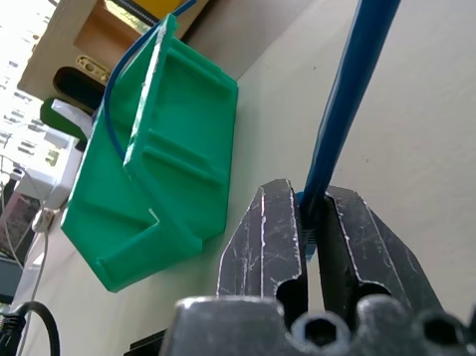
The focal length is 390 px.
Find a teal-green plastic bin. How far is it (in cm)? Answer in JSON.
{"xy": [125, 216], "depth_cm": 31.5}
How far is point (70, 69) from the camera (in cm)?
45.2
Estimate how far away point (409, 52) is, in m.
0.199
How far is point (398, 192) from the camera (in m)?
0.171
